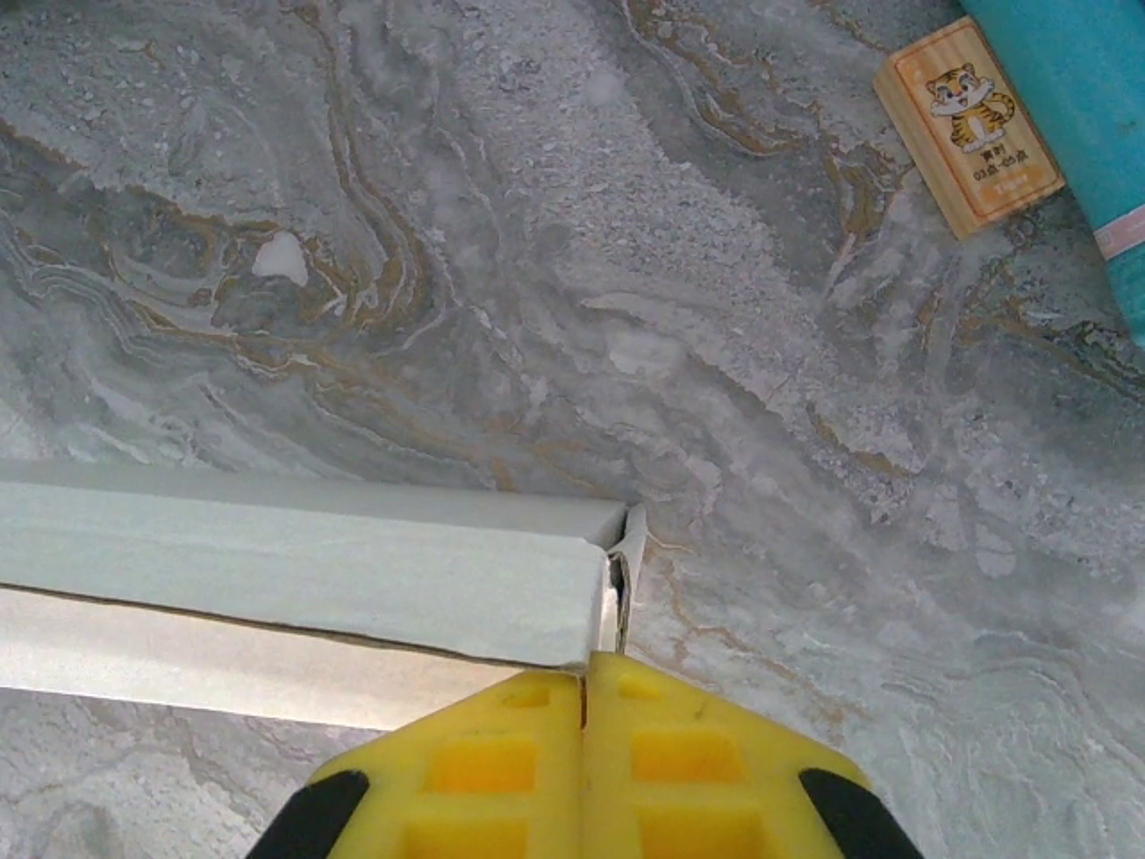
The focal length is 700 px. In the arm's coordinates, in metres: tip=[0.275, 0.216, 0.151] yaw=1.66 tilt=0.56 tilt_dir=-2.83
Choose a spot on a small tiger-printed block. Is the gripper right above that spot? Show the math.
Small tiger-printed block: at (970, 122)
Spot straight below the gripper: (638, 580)
Offset right in the image ≈ 0.104 m
Offset up in the image ≈ 0.137 m
Image right, in the arm's axes = (cos(yaw), sin(yaw)) = (cos(1.66), sin(1.66)) = (-0.089, 0.996)
Image up, in the arm's axes = (-sin(yaw), cos(yaw)) = (-0.996, -0.089)
Move = offset right × image right + offset up × image up = 0.104 × (-0.089, 0.996) + 0.137 × (-0.996, -0.089) = (-0.146, 0.091) m
Goal = tip + move = (0.275, 0.216) + (-0.146, 0.091) = (0.129, 0.307) m
Distance to move = √((-0.146)² + 0.091²) = 0.172 m
Lined up (within 0.02 m)? 0.172 ≥ 0.02, so no
